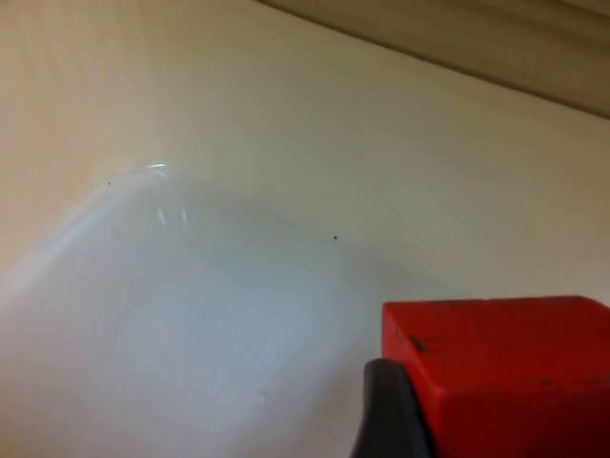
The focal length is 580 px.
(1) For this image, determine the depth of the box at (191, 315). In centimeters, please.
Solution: approx. 29.4 cm
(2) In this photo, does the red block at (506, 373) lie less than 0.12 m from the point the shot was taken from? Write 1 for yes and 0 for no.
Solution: 1
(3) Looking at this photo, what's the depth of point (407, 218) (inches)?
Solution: approx. 11.6 in
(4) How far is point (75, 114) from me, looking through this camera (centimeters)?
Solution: approx. 31.0 cm
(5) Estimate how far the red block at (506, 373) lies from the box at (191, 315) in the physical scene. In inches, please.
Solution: approx. 8.8 in
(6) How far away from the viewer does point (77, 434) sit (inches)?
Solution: approx. 10.1 in
